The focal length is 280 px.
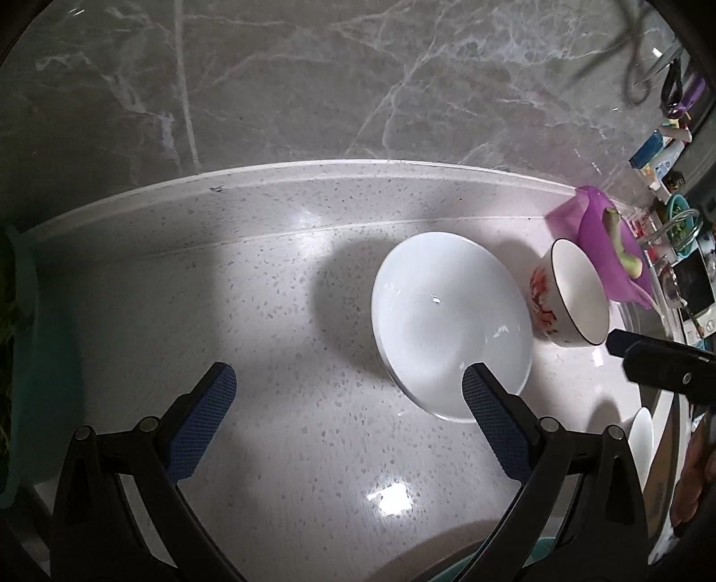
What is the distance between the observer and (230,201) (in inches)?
8.74

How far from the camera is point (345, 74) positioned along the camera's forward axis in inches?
6.07

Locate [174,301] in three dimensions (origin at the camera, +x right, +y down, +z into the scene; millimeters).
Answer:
(-173, 11, 232)

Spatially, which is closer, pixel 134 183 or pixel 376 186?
pixel 134 183

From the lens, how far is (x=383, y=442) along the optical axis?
0.23 metres

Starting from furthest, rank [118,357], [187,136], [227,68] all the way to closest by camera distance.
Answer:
[118,357]
[187,136]
[227,68]

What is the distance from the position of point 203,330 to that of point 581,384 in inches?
20.22

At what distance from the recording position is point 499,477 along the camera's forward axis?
22.6 cm

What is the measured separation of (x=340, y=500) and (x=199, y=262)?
0.873ft

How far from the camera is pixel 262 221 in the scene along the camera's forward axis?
260 mm

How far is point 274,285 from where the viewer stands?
266 millimetres

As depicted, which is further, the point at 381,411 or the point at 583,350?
the point at 583,350

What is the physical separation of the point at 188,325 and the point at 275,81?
0.715 ft

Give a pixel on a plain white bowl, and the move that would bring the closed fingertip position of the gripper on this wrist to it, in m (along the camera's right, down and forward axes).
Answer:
(452, 323), offset (0.098, -0.003, 0.126)

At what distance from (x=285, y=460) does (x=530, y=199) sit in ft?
1.58

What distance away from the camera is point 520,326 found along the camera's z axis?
22.7 cm

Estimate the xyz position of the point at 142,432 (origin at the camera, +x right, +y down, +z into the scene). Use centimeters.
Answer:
(-5.9, 4.0, 5.3)

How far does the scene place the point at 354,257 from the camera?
30.2 centimetres
